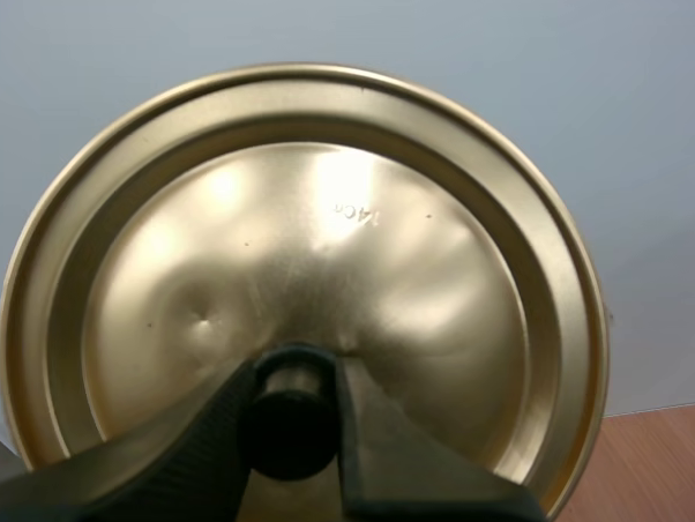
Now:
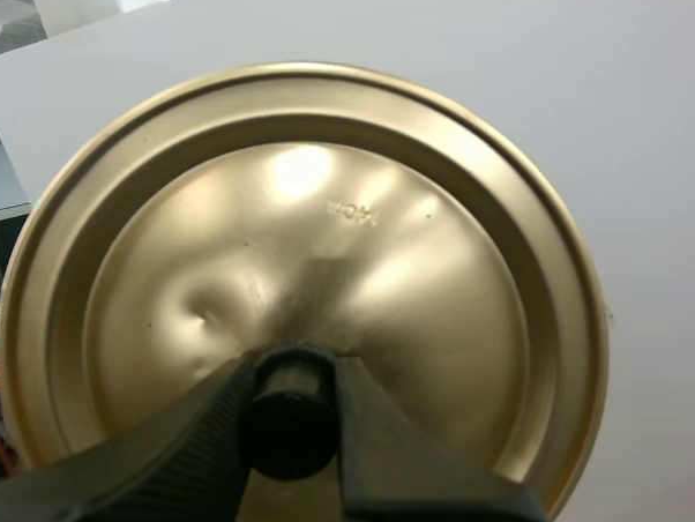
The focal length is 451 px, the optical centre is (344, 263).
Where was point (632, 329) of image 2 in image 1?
[540, 147]
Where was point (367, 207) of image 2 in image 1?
moved
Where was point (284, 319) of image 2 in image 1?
moved
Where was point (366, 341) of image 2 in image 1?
moved
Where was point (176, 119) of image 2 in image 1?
moved
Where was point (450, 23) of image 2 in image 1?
out of view
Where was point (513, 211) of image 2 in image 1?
moved
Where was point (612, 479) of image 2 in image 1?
hidden
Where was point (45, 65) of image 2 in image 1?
out of view
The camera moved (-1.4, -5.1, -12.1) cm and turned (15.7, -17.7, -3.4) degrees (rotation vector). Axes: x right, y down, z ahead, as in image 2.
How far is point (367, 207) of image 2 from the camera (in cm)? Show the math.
In image 1: it moved, so can't triangulate
Depth ≈ 14.4 cm
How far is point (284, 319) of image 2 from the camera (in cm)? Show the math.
In image 1: it moved, so can't triangulate
Depth ≈ 14.2 cm
